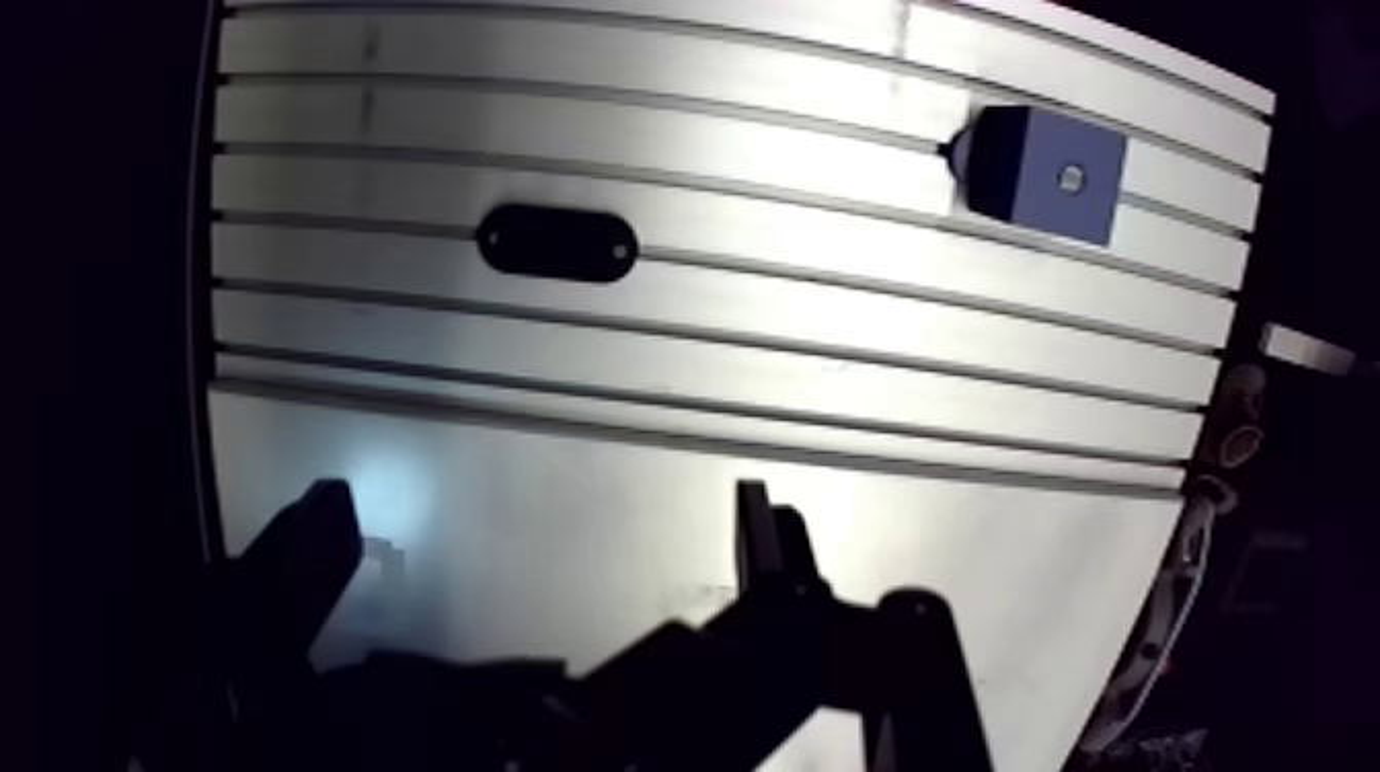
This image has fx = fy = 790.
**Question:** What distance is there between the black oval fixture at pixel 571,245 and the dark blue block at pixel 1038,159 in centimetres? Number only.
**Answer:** 29.4

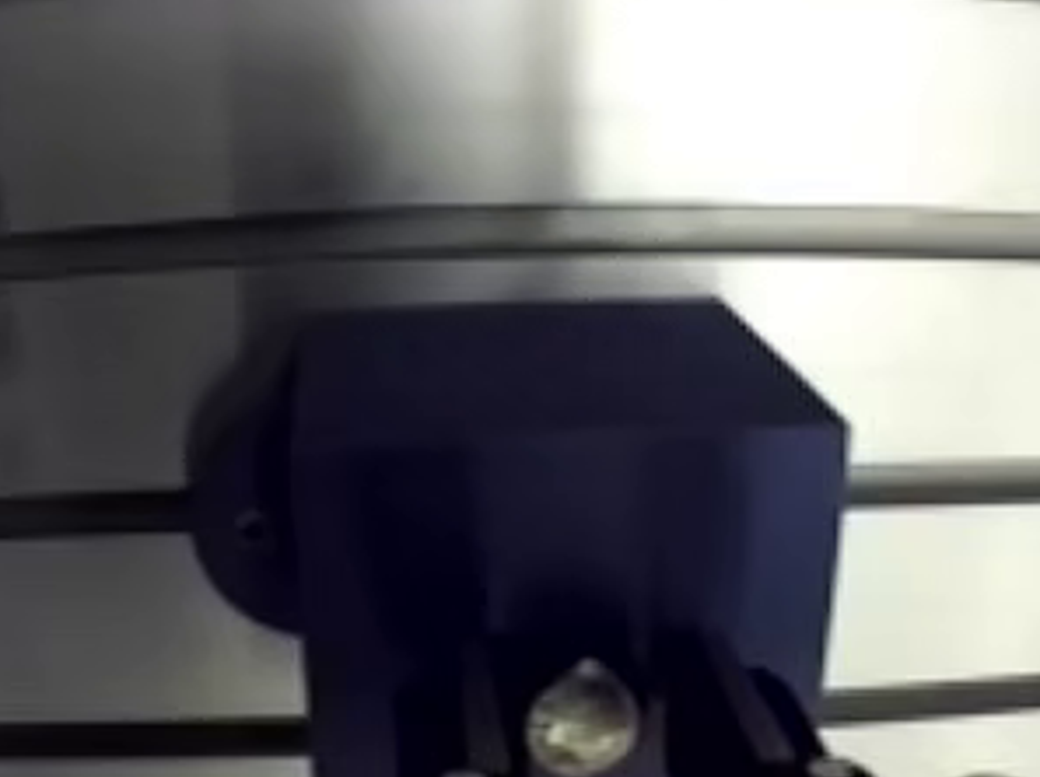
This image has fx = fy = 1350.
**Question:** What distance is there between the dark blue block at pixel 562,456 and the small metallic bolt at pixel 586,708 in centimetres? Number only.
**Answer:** 3.4

